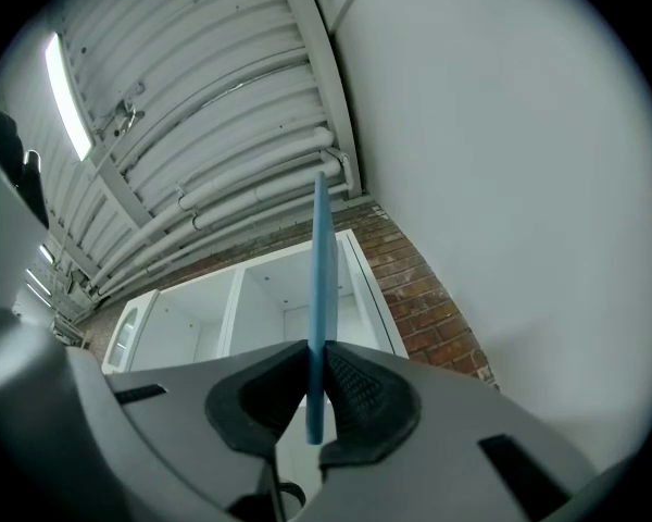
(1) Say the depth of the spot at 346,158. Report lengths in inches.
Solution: The depth is 31.7 in.
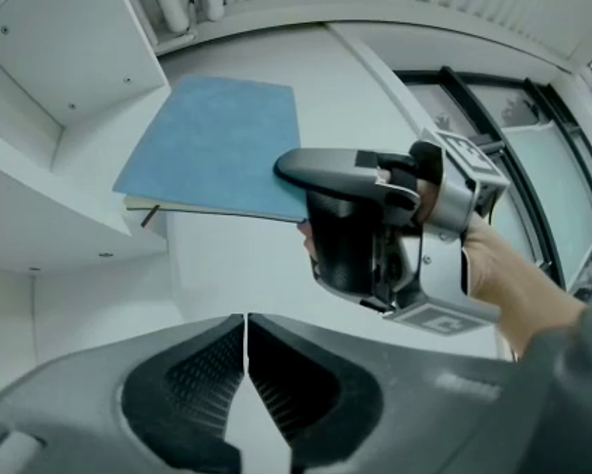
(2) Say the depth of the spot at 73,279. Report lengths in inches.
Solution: The depth is 7.0 in.
